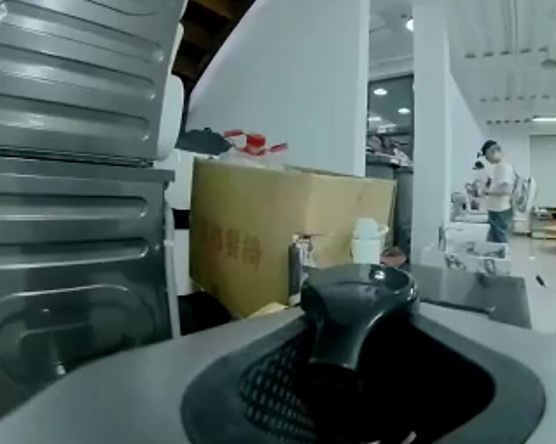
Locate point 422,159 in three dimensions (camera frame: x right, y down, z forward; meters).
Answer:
(1.052, -0.446, 1.706)

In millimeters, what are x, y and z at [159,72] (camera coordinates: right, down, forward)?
(-309, -350, 592)

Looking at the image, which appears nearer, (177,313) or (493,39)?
(177,313)

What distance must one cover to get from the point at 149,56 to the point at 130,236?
0.424 meters

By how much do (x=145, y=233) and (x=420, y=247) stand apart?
5.850 feet

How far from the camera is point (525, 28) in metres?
1.543

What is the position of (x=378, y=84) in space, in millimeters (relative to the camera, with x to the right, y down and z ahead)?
(2307, -3309, 5452)

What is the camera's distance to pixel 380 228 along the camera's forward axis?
73.2 centimetres

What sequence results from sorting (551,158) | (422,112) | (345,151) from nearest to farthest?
(345,151), (422,112), (551,158)

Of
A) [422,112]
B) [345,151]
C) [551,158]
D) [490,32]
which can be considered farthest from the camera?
[551,158]

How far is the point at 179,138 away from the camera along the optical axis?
1332 mm

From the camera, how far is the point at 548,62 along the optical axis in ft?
5.001

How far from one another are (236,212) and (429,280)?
0.626 meters

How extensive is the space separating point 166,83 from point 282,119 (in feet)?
3.094

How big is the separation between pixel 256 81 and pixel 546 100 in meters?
5.222

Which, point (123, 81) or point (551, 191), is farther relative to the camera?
point (551, 191)

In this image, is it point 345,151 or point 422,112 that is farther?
point 422,112

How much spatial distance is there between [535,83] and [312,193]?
482.4 centimetres

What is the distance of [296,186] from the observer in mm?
641

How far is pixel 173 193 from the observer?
53.54 inches

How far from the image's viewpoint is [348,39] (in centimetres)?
111.2

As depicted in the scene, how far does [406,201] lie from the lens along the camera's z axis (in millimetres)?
1966

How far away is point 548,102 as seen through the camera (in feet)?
9.246
